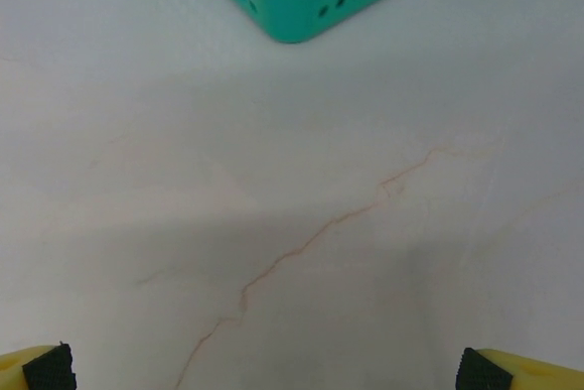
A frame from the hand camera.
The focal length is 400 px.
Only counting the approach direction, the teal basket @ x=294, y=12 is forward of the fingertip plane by 0.13 meters.
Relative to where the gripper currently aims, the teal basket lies 0.01 meters right and 0.08 meters up.
